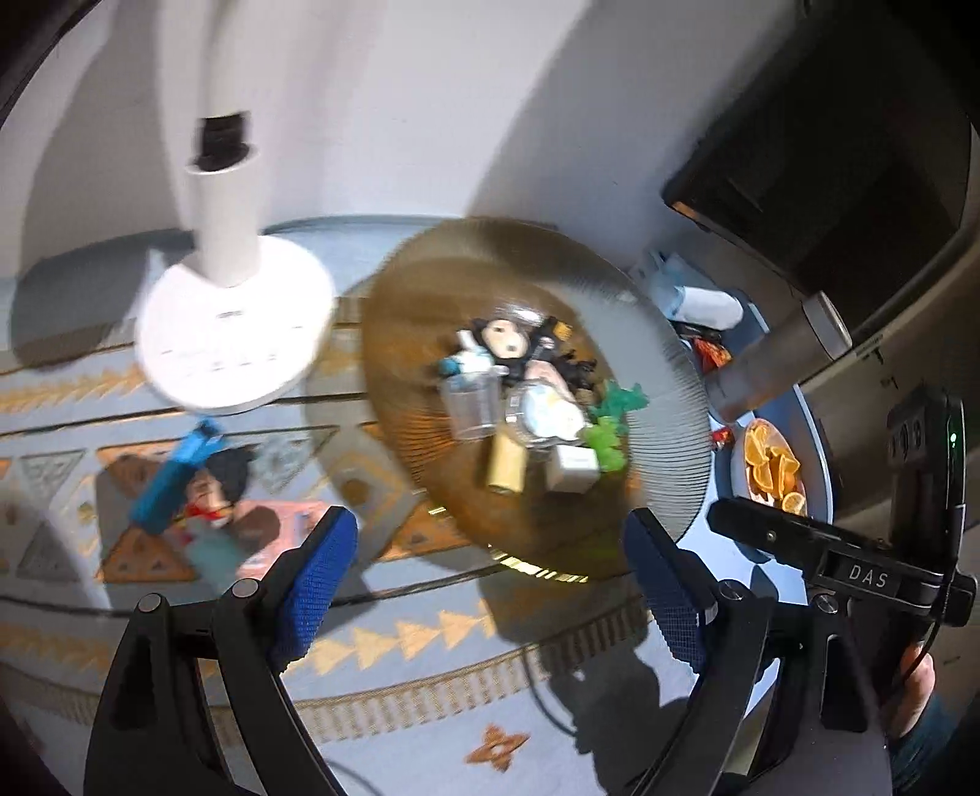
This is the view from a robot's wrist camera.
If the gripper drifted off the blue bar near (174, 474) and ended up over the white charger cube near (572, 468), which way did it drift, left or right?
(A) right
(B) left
A
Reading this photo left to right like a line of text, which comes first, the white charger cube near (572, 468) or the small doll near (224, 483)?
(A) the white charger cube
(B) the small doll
B
